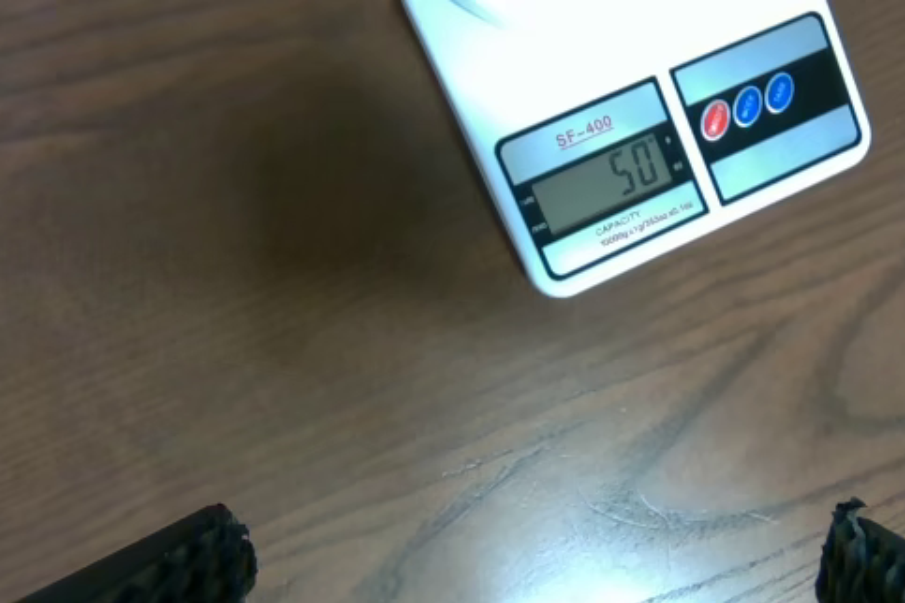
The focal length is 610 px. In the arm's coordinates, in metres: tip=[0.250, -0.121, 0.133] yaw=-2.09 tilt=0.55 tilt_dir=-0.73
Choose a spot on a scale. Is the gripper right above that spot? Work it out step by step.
Scale: at (658, 113)
Where the gripper would land: (493, 452)
Offset right in the image: about 0.058 m
Offset up in the image: about 0.128 m
Image right, in the arm's axes = (cos(yaw), sin(yaw)) = (cos(-2.09), sin(-2.09)) = (-0.496, -0.868)
Image up, in the arm's axes = (-sin(yaw), cos(yaw)) = (0.868, -0.496)
Move = offset right * image right + offset up * image up = 0.058 * (-0.496, -0.868) + 0.128 * (0.868, -0.496) = (0.082, -0.114) m
Goal = tip + move = (0.250, -0.121) + (0.082, -0.114) = (0.332, -0.235) m
Distance to move = sqrt(0.082^2 + (-0.114)^2) = 0.140 m
Lined up (within 0.02 m)? 0.140 >= 0.02, so no
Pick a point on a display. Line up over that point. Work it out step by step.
Display: at (621, 175)
Where the gripper would land: (493, 452)
Offset right in the image: about 0.045 m
Offset up in the image: about 0.105 m
Image right, in the arm's axes = (cos(yaw), sin(yaw)) = (cos(-2.09), sin(-2.09)) = (-0.496, -0.868)
Image up, in the arm's axes = (-sin(yaw), cos(yaw)) = (0.868, -0.496)
Move = offset right * image right + offset up * image up = 0.045 * (-0.496, -0.868) + 0.105 * (0.868, -0.496) = (0.069, -0.091) m
Goal = tip + move = (0.250, -0.121) + (0.069, -0.091) = (0.319, -0.212) m
Distance to move = sqrt(0.069^2 + (-0.091)^2) = 0.114 m
Lined up already (within 0.02 m)? 0.114 >= 0.02, so no
